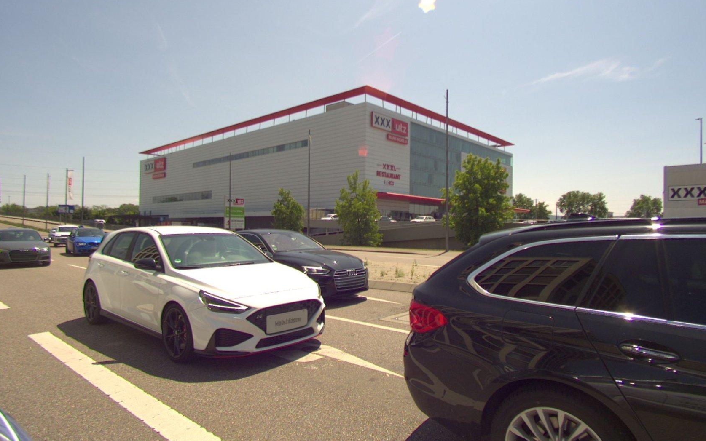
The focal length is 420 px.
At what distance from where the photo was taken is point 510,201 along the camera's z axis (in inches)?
1358

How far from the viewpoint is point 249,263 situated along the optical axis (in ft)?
17.6

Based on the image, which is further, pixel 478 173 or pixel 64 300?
pixel 478 173

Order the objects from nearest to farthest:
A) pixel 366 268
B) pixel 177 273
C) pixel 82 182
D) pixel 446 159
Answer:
pixel 177 273 → pixel 366 268 → pixel 446 159 → pixel 82 182

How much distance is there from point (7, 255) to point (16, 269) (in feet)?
1.84

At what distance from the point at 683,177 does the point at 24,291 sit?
3741 cm

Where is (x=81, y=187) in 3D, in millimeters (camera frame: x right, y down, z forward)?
(-39401, -4702, 60220)

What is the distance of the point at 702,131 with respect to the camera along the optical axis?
5019 cm

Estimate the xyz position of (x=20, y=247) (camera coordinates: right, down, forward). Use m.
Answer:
(-12.15, 0.96, 15.09)

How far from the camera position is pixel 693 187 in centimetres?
2978

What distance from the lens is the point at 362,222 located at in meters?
42.5

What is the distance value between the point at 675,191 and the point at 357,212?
82.5ft

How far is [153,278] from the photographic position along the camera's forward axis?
15.8ft

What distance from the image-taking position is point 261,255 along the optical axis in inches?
234

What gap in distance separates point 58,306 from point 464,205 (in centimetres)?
3101

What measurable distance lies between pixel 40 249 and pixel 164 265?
47.2ft

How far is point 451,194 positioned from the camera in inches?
1412

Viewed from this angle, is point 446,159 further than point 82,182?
No

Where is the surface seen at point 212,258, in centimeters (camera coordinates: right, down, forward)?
(-214, 57, 635)

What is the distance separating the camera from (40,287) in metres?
10.0

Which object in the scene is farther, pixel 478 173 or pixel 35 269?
pixel 478 173

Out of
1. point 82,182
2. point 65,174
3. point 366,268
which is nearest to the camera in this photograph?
point 366,268

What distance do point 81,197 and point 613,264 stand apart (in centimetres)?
7098
